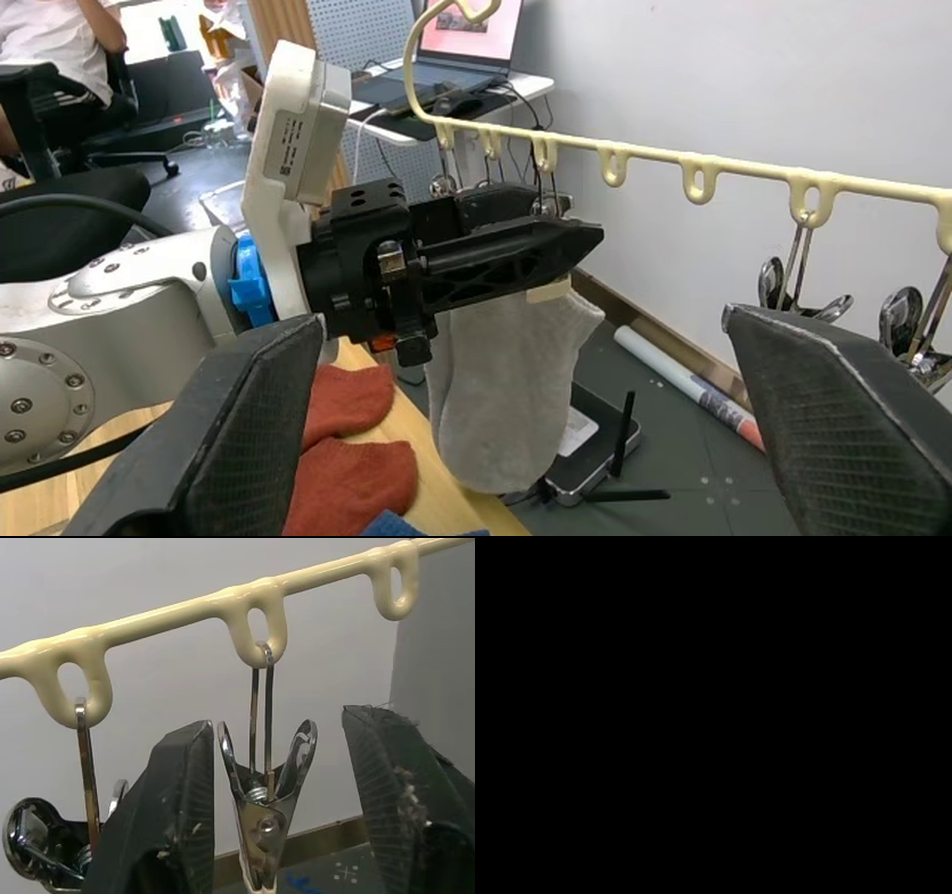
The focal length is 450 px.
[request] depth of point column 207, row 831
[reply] Point column 207, row 831 sits about 0.082 meters away.
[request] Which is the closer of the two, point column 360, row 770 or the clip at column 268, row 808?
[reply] That's point column 360, row 770.
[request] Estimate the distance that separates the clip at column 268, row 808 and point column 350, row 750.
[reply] It's about 0.032 meters.
